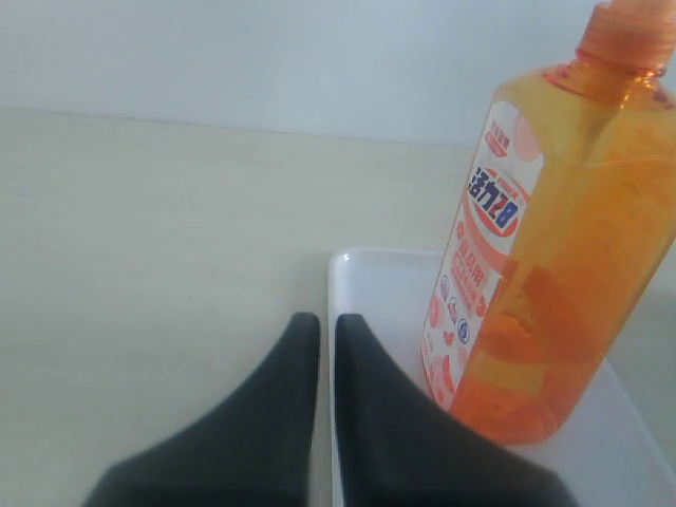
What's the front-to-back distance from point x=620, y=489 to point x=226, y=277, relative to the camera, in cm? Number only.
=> 13.0
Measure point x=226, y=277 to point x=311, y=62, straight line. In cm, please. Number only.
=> 32.6
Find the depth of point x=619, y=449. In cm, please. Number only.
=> 31.8
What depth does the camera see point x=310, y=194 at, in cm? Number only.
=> 55.7
